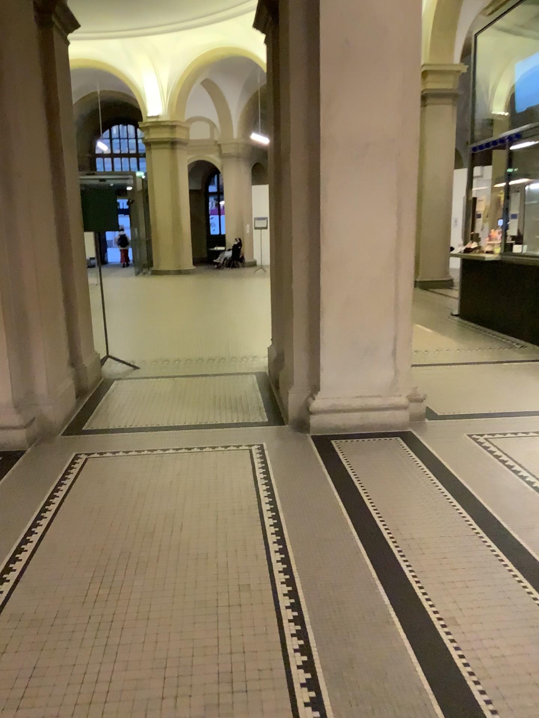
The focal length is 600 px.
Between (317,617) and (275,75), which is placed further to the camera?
(275,75)

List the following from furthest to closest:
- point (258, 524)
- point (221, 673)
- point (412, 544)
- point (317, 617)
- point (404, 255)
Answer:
1. point (404, 255)
2. point (258, 524)
3. point (412, 544)
4. point (317, 617)
5. point (221, 673)

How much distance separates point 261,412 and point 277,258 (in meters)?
1.23

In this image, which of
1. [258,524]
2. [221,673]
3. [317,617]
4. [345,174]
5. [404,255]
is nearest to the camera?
[221,673]

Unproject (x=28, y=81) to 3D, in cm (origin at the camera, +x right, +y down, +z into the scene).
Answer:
(-162, -182, 403)

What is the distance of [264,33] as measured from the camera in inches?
175

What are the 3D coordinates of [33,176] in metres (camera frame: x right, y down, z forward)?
(-1.60, -1.19, 4.07)

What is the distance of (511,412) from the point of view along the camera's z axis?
14.7 ft

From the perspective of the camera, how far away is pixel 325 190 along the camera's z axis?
3928 mm

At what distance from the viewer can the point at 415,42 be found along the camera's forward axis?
388 centimetres

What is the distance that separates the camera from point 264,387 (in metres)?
4.98

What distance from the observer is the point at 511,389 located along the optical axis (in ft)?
16.2

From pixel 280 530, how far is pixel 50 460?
1739mm

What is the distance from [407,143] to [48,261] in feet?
8.82

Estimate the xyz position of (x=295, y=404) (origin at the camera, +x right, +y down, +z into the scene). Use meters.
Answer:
(0.19, 0.38, 4.33)

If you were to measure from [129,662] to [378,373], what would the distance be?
273 centimetres

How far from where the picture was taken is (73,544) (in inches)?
108

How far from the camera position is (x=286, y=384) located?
4633 millimetres

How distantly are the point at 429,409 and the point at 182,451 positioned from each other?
1.90 m

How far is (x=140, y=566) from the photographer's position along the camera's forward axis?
254cm

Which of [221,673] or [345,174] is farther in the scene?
[345,174]

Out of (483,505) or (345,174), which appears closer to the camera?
(483,505)

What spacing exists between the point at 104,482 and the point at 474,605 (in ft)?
6.84
